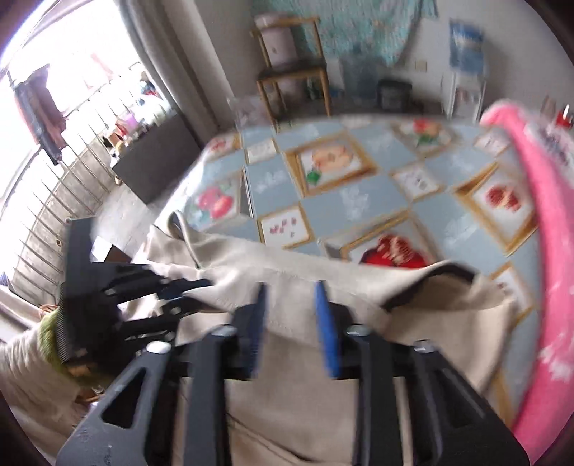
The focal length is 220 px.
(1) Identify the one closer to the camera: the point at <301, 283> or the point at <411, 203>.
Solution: point at <301, 283>
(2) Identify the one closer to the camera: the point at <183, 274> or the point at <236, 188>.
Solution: point at <183, 274>
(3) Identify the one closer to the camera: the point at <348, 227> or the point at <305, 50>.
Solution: point at <348, 227>
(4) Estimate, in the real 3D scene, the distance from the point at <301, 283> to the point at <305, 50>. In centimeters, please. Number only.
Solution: 183
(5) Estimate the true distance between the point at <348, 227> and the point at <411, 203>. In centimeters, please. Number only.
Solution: 9
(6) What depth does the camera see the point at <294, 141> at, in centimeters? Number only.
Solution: 39
